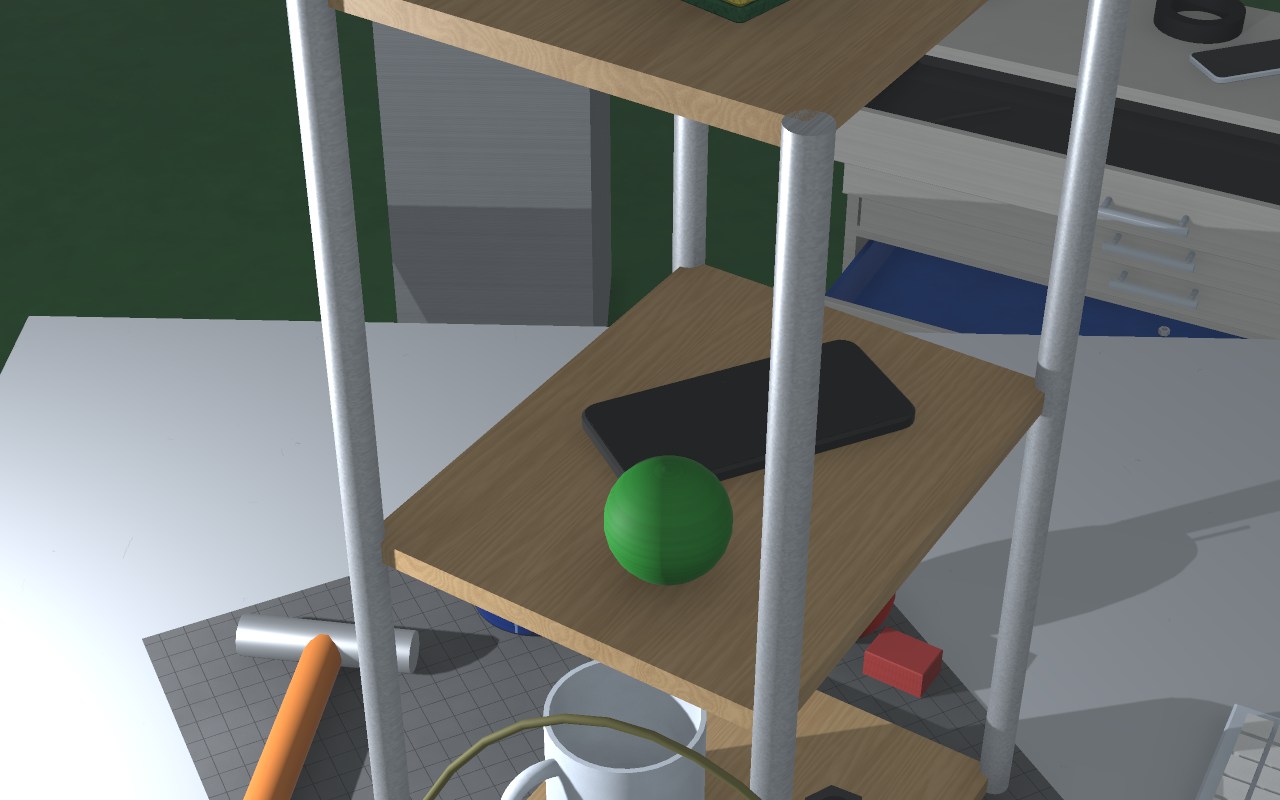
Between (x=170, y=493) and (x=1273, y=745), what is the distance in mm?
742

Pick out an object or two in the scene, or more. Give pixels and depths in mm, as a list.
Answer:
- hammer (305,687): 1222 mm
- phone (737,414): 989 mm

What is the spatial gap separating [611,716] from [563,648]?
0.131 metres

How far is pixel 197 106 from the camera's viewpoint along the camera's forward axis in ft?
11.153

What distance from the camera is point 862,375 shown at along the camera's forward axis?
3.331 ft

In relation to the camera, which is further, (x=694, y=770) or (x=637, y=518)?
(x=694, y=770)

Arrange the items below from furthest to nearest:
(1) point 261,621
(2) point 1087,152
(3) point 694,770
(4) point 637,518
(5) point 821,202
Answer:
(1) point 261,621 → (3) point 694,770 → (2) point 1087,152 → (4) point 637,518 → (5) point 821,202

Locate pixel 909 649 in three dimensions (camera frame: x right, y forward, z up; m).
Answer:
(0.166, 1.257, -0.154)

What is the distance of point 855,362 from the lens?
102.4 cm

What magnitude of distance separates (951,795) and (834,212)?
202.7 centimetres

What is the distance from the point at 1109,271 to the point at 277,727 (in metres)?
1.611

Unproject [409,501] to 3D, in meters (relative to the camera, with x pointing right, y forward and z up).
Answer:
(-0.107, 0.948, -0.047)

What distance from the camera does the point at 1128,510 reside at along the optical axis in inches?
55.05

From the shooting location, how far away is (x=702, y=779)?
1115 millimetres

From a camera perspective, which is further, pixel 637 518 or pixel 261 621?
pixel 261 621

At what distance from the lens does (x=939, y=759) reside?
3.915ft

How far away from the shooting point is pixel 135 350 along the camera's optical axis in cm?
155.1

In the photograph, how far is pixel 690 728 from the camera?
113.8 centimetres
